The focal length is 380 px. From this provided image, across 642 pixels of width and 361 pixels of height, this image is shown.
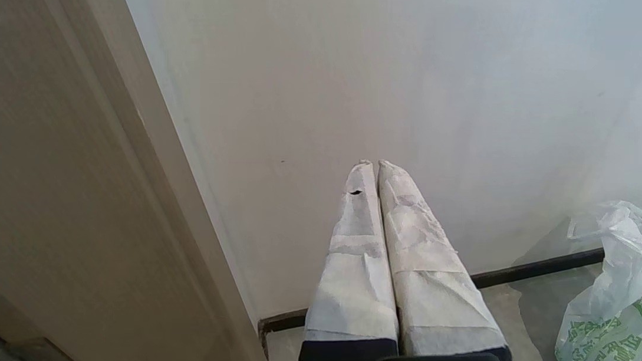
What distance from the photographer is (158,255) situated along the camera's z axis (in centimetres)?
40.6

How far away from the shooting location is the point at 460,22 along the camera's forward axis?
456 millimetres

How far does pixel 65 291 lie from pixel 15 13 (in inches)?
11.14

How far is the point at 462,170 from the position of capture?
613 millimetres

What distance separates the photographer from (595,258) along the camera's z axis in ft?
2.862

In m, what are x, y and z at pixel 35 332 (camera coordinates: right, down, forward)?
(-0.326, 0.174, 0.452)

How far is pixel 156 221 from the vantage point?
380 mm

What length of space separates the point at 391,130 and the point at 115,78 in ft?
1.148

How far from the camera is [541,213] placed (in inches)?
28.62

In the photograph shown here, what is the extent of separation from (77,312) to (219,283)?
0.499ft

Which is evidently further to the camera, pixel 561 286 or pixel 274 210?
pixel 561 286

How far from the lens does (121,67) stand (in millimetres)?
299

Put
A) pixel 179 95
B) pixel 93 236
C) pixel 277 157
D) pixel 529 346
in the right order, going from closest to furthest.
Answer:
pixel 93 236 → pixel 179 95 → pixel 277 157 → pixel 529 346

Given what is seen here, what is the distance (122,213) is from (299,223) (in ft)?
1.004

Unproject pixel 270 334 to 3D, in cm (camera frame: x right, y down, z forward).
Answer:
(-10.3, 32.1, 79.8)

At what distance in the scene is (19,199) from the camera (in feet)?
1.091

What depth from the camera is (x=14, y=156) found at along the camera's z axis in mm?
308

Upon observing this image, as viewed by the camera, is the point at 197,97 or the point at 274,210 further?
the point at 274,210

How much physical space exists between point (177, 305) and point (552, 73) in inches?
22.77

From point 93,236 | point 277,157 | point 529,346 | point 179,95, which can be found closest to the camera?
point 93,236

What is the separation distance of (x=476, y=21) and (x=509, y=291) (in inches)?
24.92

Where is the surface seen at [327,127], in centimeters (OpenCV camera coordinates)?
(0.9, -7.0, 52.1)

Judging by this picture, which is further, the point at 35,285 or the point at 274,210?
the point at 274,210
